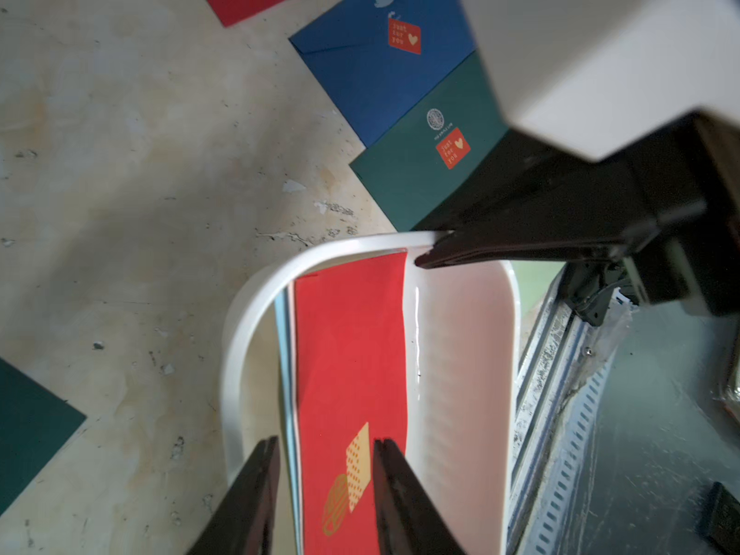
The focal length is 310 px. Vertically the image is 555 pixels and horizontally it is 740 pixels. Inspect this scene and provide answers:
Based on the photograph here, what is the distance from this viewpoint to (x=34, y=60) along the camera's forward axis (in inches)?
7.11

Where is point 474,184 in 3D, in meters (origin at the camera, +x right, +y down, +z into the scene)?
(0.037, -0.032, 0.118)

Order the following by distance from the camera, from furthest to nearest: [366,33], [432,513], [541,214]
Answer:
[366,33]
[541,214]
[432,513]

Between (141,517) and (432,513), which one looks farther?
(141,517)

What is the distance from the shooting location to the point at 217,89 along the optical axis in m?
0.234

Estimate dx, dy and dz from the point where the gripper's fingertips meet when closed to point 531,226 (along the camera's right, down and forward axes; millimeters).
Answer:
(61, -65, 10)

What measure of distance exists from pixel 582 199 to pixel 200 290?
0.224 metres

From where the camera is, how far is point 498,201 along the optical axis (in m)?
0.114

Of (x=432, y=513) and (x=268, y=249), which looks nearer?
(x=432, y=513)

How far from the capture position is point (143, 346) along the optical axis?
19.7cm

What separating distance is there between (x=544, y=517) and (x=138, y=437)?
39.8 cm

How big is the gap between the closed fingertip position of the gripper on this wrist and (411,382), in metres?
0.139

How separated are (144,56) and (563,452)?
0.531 meters

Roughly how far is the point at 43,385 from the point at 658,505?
0.658 m

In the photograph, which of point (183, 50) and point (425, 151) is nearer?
point (183, 50)

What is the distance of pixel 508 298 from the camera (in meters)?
0.176

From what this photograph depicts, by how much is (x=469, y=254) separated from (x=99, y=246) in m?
0.231

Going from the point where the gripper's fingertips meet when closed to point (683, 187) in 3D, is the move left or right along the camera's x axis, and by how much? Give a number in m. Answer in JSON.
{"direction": "right", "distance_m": 0.086}

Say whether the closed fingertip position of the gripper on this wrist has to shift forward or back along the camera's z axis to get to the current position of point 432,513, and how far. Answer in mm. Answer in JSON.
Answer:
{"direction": "back", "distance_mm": 25}

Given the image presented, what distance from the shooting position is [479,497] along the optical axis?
203 millimetres

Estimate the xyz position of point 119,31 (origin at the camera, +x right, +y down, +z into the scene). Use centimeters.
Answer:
(-18.3, -16.9, 20.5)

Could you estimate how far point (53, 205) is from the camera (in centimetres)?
17.9

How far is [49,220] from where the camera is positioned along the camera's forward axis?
178 millimetres

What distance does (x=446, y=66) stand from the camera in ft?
1.123

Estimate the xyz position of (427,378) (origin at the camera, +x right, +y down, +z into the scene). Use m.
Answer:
(0.038, 0.066, 0.223)

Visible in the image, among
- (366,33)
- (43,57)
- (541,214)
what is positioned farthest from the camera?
(366,33)

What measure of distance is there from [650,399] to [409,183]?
0.425 metres
